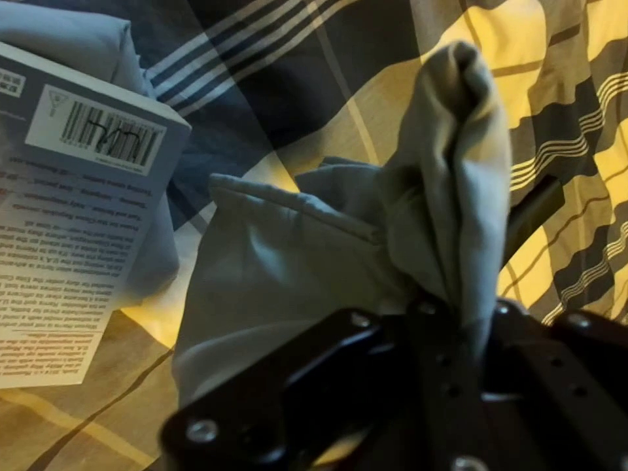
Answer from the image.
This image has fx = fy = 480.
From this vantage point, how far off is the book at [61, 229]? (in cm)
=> Roughly 25.3 cm.
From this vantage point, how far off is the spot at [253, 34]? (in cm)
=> Roughly 32.2 cm.
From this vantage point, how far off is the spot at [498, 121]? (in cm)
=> Roughly 11.5 cm.
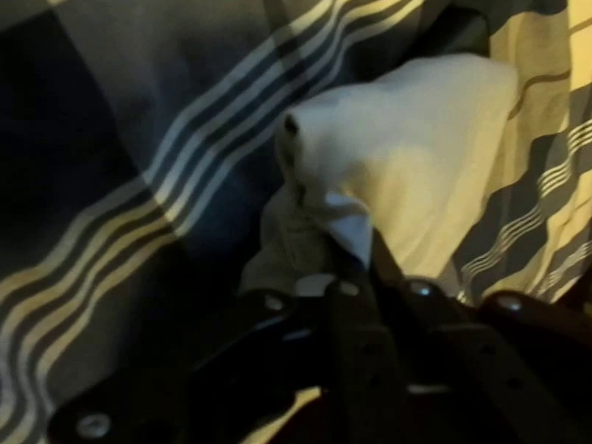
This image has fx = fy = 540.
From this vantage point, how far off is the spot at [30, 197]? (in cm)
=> Roughly 14.3 cm.
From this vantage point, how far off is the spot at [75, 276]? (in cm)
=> Roughly 16.9 cm.
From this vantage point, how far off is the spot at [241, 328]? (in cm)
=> Roughly 11.0 cm.
